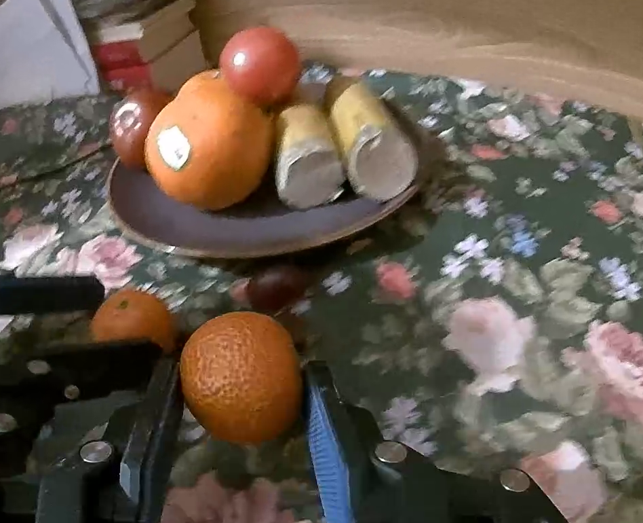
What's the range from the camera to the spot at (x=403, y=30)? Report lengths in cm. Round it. 34
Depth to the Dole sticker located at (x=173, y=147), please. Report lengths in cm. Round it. 19
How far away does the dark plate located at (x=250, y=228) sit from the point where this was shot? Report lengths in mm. 206
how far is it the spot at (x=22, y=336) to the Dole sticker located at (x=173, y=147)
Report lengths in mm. 119
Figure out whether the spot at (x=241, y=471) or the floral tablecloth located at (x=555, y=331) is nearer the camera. spot at (x=241, y=471)
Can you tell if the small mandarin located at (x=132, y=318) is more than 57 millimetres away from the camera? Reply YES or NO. YES
